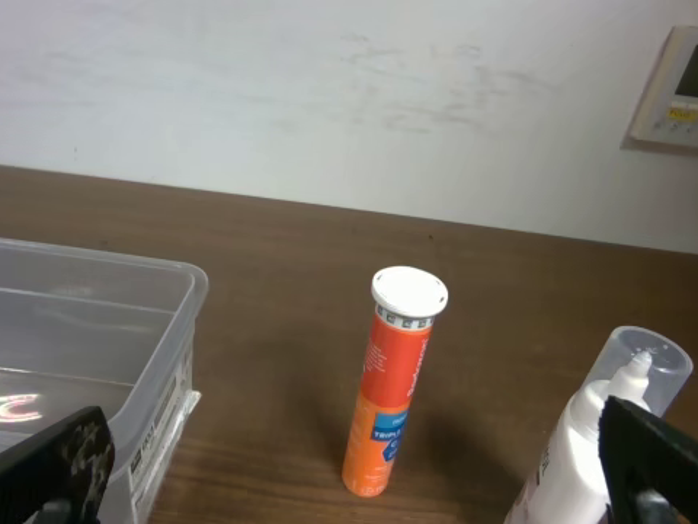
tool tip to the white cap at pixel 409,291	11.9 centimeters
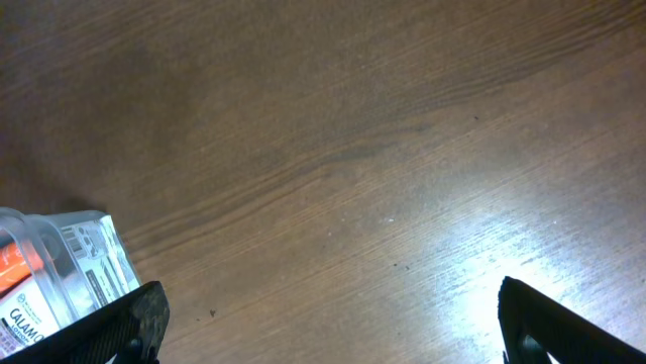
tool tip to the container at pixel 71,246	20.1 centimeters
